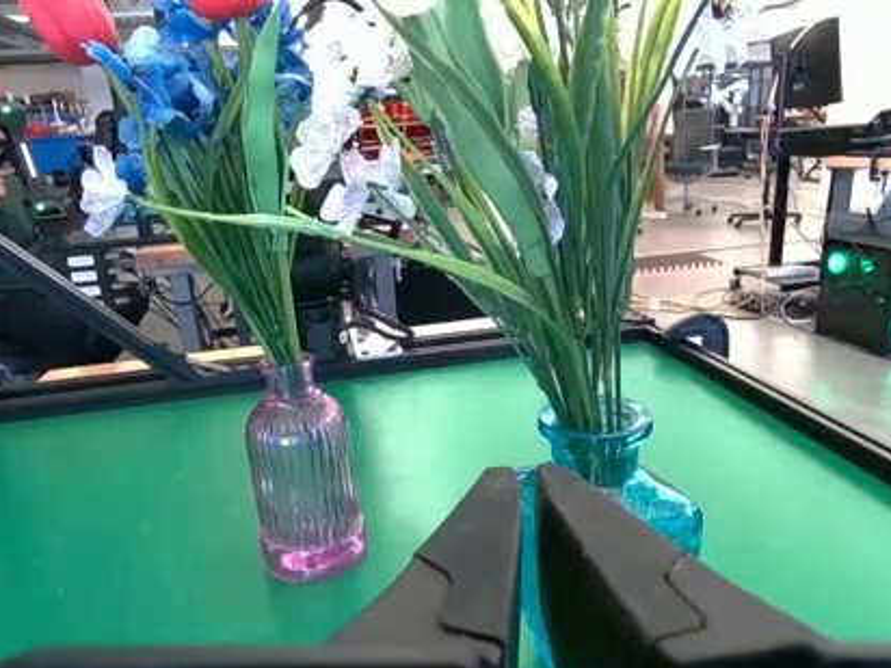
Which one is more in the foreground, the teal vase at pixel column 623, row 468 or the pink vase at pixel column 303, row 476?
The teal vase

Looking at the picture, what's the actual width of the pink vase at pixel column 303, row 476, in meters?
Approximately 0.06 m

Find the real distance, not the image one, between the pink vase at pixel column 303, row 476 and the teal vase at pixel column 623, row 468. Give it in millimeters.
Approximately 180 mm

